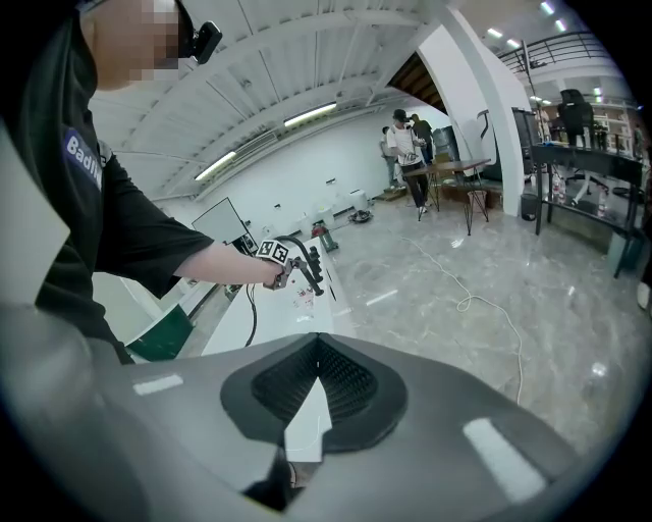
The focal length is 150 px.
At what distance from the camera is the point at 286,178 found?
425.7 cm

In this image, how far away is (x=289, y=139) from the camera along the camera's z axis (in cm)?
353.3

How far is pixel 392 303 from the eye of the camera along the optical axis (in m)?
1.16

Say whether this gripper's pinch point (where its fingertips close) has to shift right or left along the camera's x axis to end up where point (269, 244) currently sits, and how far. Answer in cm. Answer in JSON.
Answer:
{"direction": "left", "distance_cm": 16.7}

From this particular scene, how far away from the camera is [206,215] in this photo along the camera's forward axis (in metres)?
3.02

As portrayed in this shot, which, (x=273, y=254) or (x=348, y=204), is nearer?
(x=273, y=254)

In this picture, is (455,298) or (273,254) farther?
(455,298)

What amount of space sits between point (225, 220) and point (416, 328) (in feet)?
12.71

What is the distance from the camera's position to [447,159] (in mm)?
2557

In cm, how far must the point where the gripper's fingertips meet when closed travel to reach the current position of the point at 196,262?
35.7

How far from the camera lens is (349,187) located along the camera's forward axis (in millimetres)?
4474

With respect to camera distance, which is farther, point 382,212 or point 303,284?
point 382,212

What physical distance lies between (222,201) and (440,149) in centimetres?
523.4

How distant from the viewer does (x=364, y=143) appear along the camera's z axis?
12.946 ft

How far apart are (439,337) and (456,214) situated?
2.02 m

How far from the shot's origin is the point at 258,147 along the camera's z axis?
3215 millimetres

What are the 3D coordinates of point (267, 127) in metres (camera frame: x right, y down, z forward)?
(-1.347, -3.189, 3.012)

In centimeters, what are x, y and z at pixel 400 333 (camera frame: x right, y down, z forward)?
(53.1, 51.8, 90.9)

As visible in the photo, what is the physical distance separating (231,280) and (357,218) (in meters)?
3.17

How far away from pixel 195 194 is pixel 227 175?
1.33 m

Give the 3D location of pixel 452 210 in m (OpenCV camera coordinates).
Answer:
(2.092, -0.748, 1.970)

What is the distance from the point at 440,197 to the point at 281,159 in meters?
4.23

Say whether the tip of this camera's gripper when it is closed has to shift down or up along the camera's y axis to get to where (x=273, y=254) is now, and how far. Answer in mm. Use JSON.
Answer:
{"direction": "up", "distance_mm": 62}

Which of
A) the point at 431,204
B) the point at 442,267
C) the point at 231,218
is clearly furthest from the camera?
the point at 231,218

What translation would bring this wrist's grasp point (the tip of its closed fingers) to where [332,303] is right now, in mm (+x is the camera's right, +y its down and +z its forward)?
(57, 167, 609)

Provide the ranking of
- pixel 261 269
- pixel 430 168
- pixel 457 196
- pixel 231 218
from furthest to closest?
pixel 231 218, pixel 457 196, pixel 430 168, pixel 261 269

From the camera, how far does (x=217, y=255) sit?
1.128 ft
